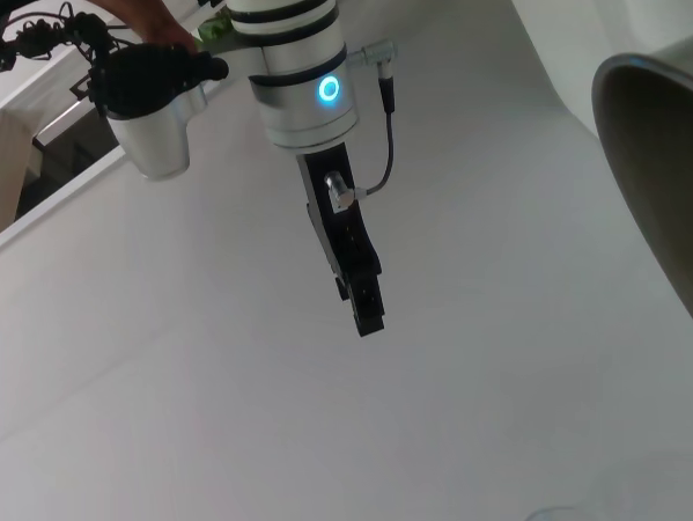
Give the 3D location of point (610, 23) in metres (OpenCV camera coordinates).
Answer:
(0.196, -0.176, 0.529)

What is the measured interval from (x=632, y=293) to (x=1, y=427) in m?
0.673

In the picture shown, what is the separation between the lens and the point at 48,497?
0.705 meters

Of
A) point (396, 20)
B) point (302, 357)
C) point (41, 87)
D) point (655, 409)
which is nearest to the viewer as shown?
point (655, 409)

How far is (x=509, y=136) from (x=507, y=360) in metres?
0.252

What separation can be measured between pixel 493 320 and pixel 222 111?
518mm

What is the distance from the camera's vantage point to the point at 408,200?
2.365 feet

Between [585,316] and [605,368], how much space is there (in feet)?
0.158

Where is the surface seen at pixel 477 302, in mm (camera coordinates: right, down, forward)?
(115, 37, 618)

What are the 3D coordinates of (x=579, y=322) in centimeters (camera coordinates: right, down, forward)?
(18.7, 5.0, 57.1)

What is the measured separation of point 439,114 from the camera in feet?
2.535

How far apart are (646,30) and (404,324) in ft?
0.993

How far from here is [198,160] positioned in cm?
91.3

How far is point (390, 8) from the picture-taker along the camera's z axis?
91.8 centimetres

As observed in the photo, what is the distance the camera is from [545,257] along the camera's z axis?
0.617 meters

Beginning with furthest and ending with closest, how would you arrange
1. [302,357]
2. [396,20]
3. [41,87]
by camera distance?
1. [41,87]
2. [396,20]
3. [302,357]

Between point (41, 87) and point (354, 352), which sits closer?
point (354, 352)

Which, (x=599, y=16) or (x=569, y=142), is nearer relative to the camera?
(x=599, y=16)

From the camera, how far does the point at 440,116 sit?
77.1 centimetres

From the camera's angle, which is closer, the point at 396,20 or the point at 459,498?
the point at 459,498

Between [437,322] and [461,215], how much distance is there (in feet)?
0.388

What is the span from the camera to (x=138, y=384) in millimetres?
740

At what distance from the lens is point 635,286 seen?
1.874ft
